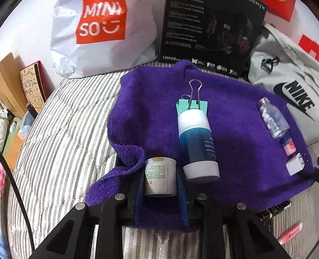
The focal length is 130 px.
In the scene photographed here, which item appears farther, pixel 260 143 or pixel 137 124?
pixel 260 143

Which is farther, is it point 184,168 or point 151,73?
point 151,73

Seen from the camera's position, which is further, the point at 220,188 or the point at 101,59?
the point at 101,59

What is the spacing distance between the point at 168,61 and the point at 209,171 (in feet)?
0.850

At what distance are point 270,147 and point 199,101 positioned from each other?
0.147 m

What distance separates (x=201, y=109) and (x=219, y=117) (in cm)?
3.7

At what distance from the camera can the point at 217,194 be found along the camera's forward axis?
4.72 inches

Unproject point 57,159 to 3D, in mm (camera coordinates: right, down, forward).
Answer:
(-136, 37, 132)

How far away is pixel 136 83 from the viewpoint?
171 millimetres

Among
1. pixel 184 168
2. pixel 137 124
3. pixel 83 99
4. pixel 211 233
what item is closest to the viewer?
pixel 211 233

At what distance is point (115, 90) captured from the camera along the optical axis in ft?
0.700

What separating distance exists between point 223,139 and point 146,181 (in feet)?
0.386

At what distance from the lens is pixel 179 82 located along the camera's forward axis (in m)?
0.198

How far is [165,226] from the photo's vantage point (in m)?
0.096

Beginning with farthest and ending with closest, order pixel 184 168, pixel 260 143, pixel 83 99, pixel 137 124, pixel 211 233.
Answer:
1. pixel 83 99
2. pixel 260 143
3. pixel 137 124
4. pixel 184 168
5. pixel 211 233

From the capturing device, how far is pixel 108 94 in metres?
0.207

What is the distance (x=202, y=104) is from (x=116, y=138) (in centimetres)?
12.2

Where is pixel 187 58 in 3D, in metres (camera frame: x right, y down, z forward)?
(0.062, -0.162, 0.264)

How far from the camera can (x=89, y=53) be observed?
181 mm

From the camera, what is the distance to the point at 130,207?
0.067 m

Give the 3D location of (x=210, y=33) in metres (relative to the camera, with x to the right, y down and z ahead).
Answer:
(0.104, -0.201, 0.205)

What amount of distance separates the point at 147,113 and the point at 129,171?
0.094 m

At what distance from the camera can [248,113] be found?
20.0cm
